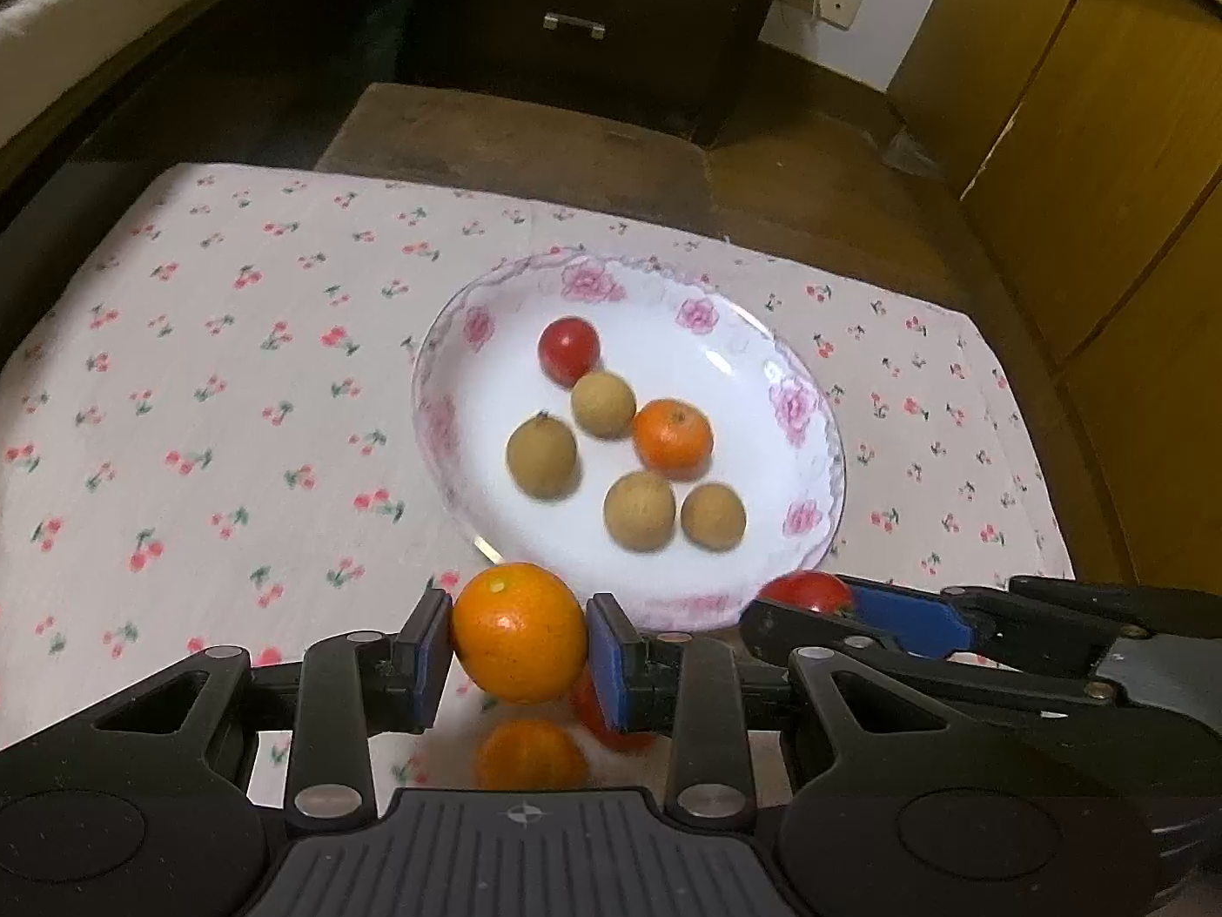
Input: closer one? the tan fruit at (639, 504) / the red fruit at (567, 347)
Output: The tan fruit
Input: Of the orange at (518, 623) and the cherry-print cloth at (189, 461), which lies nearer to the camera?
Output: The orange
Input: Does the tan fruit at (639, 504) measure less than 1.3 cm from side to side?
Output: No
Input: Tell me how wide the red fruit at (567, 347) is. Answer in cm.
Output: 2.8 cm
